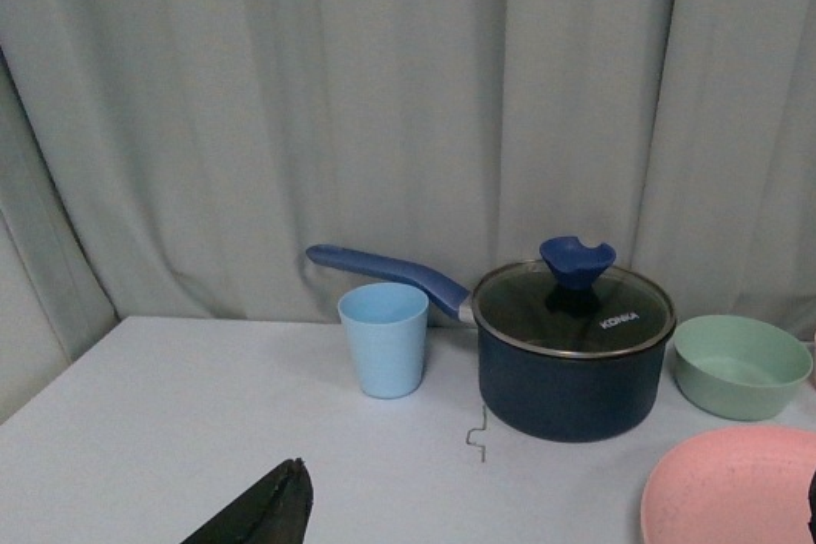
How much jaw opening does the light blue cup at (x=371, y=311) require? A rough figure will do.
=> 6 cm or so.
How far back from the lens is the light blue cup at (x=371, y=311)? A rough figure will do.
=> Around 55 cm.
